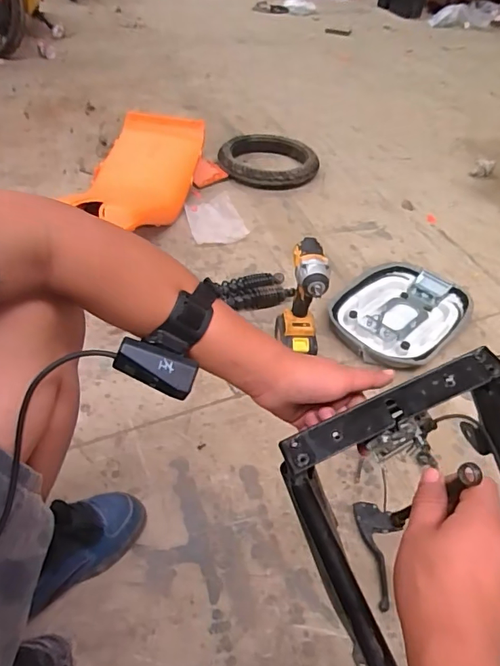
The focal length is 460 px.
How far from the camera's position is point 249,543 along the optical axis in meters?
0.73

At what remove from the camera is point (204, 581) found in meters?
0.69

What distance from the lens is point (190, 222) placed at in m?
1.42

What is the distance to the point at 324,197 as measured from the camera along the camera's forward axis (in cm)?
160.9

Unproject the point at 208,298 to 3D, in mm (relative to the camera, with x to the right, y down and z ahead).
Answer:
(-38, -31, 423)

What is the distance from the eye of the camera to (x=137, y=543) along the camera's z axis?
2.334 feet

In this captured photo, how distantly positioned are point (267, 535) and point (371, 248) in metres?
0.94

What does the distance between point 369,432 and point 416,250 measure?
1111mm

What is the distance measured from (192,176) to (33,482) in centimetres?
129.1

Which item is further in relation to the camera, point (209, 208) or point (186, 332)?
point (209, 208)

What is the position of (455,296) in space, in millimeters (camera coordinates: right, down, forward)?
(526, -93, 1181)

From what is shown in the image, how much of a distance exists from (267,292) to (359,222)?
51.7cm

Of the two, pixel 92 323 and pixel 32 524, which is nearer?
pixel 32 524

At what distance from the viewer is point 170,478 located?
79.1 centimetres

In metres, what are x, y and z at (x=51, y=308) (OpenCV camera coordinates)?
(-0.171, -0.021, 0.399)

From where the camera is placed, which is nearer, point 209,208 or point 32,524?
point 32,524

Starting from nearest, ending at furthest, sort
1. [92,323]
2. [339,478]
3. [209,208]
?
[339,478] < [92,323] < [209,208]

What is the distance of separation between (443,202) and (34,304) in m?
1.57

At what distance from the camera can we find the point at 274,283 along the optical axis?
119.0 centimetres

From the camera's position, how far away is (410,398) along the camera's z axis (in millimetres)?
409

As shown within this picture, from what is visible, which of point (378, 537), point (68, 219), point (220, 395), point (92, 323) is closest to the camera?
point (68, 219)

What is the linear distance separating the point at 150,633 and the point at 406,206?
143.4 centimetres

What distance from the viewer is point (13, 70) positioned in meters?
2.16
